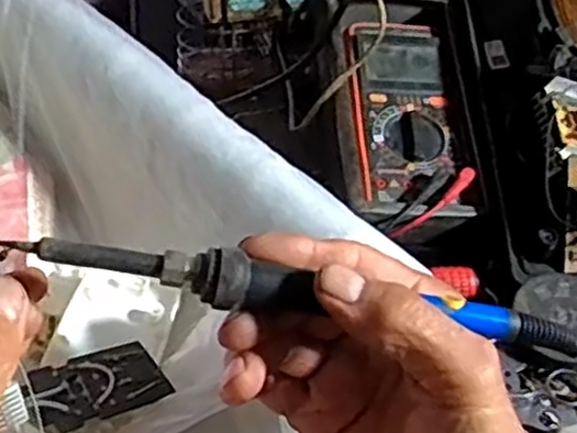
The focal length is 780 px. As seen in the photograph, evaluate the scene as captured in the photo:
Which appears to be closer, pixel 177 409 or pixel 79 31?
pixel 177 409

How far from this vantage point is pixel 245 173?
400mm

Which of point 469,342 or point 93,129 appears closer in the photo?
point 469,342

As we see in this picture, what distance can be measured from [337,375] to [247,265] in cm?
7.2

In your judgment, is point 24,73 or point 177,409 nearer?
point 177,409

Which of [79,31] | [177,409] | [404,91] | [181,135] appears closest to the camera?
[177,409]

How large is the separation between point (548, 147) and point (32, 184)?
32.8cm

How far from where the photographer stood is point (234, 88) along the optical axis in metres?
0.68

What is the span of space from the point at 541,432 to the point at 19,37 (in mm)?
383

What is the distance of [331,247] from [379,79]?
1.043 ft

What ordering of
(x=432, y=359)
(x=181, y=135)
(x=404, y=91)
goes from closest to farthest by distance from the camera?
(x=432, y=359) < (x=181, y=135) < (x=404, y=91)

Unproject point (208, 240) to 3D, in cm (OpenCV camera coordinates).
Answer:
(-4.2, 1.2, 41.2)

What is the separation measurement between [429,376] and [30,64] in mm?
331

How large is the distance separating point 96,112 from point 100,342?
0.14 metres

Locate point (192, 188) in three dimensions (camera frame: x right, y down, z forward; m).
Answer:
(-0.051, -0.015, 0.414)

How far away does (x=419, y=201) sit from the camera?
0.53 meters

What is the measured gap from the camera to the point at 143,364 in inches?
14.90

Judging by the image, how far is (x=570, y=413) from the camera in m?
0.43

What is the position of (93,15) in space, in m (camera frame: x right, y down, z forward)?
(-0.118, -0.122, 0.476)

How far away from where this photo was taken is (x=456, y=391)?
26.4 cm

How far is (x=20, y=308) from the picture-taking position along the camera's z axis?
261 mm

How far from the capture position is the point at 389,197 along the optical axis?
21.15 inches

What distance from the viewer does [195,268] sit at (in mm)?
276
